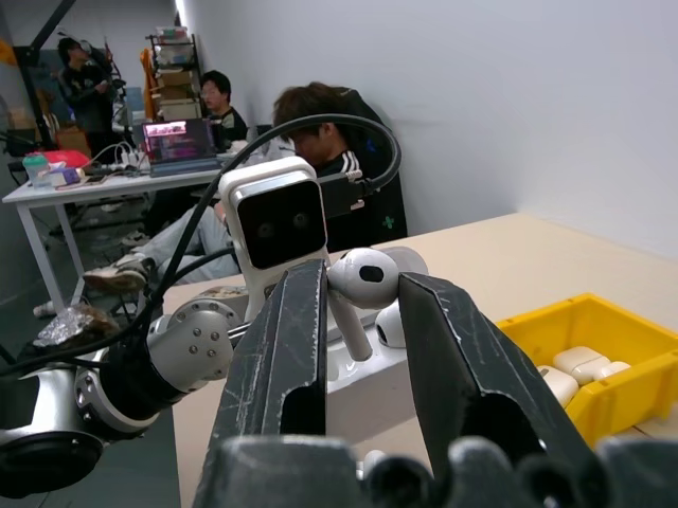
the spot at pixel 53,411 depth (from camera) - 27 cm
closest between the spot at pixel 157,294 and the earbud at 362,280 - the earbud at 362,280
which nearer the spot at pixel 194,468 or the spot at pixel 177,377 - the spot at pixel 177,377
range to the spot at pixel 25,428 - 26 cm
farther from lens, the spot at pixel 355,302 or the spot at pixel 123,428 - the spot at pixel 123,428
